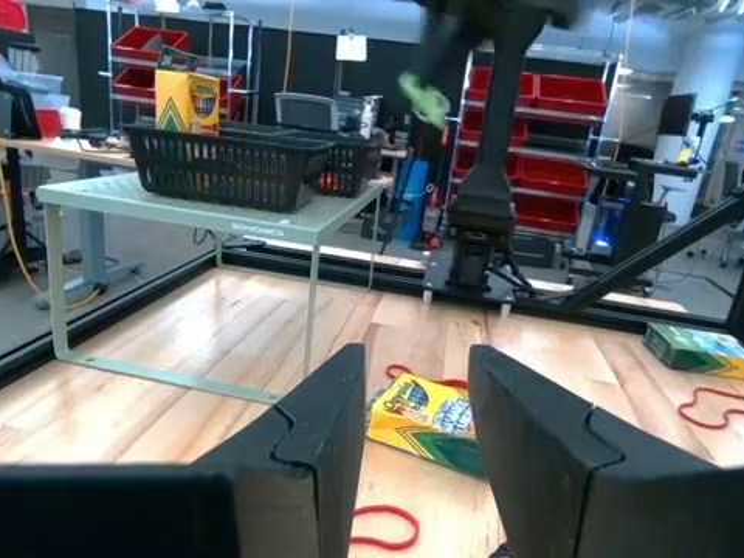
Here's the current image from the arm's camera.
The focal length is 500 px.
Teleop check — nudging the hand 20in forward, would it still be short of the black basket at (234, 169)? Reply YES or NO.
NO.
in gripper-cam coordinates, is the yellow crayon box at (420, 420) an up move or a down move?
Down.
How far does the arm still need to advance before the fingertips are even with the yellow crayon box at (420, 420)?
8.7in.
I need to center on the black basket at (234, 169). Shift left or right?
Left.
